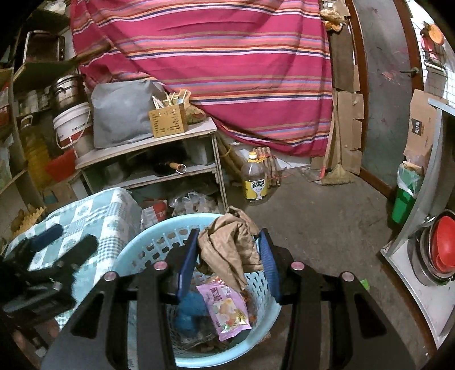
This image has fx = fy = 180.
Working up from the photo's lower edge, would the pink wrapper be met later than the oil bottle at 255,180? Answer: no
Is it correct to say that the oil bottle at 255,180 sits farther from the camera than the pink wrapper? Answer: yes
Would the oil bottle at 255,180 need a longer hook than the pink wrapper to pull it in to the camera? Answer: yes
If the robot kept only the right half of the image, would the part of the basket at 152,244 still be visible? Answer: no
